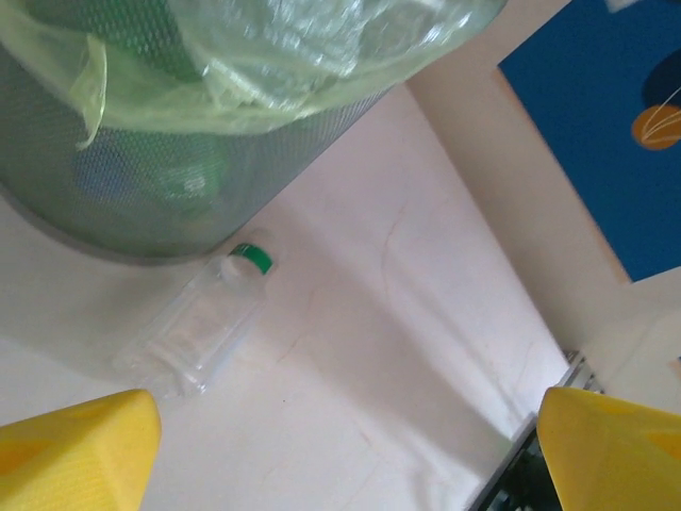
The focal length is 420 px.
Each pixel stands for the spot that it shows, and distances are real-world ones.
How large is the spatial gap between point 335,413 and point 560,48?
2.070 feet

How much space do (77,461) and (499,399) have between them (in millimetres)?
535

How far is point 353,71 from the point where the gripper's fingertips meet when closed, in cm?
11.1

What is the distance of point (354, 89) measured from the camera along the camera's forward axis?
0.166 m

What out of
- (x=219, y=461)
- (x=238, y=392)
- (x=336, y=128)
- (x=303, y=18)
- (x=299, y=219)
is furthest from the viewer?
(x=299, y=219)

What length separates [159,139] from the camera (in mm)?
200

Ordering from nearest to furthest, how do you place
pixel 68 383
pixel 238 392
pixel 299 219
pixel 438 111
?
pixel 68 383 → pixel 238 392 → pixel 299 219 → pixel 438 111

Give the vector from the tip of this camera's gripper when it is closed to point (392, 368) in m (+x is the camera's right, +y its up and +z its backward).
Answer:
(0.052, -0.084, -0.344)

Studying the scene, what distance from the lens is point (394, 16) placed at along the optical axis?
13.4 centimetres

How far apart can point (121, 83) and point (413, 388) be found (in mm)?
385

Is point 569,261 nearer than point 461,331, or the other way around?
point 461,331

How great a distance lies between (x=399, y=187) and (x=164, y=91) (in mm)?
456

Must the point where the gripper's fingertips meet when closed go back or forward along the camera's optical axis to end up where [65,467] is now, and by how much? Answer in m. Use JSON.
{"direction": "back", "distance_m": 0.028}

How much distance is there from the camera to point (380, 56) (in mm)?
144

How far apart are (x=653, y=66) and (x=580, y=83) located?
0.293 feet

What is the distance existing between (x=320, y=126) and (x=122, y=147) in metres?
0.099

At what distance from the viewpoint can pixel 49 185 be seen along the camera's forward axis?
255 mm

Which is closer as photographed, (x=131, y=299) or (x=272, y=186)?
(x=272, y=186)

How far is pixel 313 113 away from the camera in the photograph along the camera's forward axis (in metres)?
0.183

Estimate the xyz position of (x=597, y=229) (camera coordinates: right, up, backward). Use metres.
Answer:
(0.404, 0.040, -0.654)

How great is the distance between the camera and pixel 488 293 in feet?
2.014

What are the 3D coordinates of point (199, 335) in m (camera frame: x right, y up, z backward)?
(-0.091, -0.052, -0.269)

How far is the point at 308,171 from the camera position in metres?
0.494

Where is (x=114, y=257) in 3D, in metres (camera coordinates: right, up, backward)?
(-0.173, -0.002, -0.317)

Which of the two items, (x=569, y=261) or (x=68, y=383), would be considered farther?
(x=569, y=261)

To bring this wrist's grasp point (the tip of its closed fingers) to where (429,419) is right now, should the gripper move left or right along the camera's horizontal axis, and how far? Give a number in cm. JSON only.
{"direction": "right", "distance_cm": 9.1}

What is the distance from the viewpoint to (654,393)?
2.135 feet
